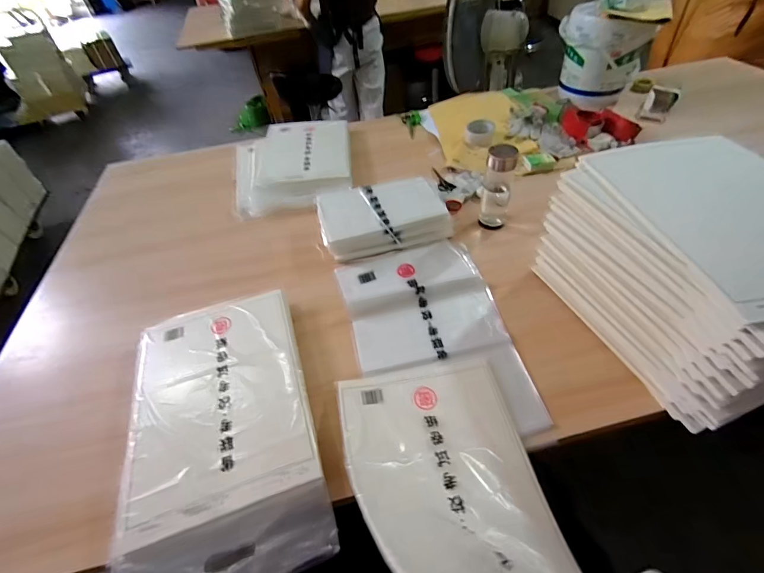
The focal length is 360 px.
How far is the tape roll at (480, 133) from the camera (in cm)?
114.2
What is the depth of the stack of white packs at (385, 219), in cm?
90.8
